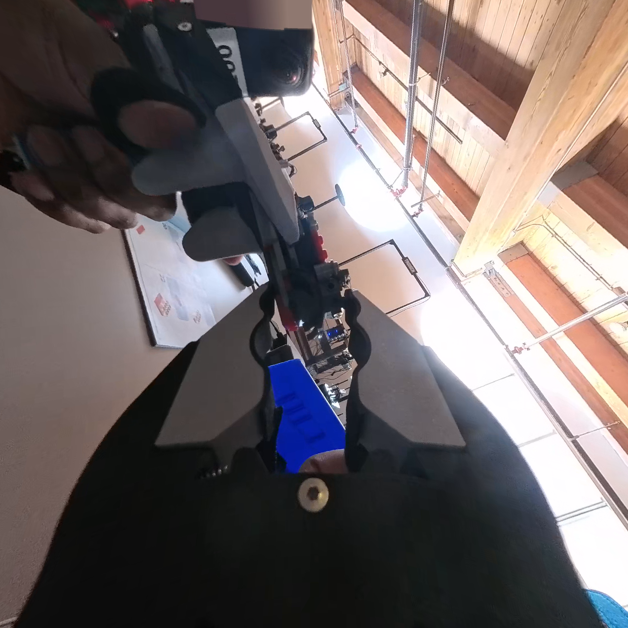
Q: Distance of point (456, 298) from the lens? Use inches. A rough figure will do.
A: about 156 inches
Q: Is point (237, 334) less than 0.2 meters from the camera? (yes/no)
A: yes
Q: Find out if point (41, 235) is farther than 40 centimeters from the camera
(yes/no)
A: no
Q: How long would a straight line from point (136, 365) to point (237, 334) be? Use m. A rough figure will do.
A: about 0.17 meters
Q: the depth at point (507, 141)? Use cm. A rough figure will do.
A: about 211 centimeters
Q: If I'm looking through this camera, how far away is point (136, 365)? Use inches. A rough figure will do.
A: about 9 inches
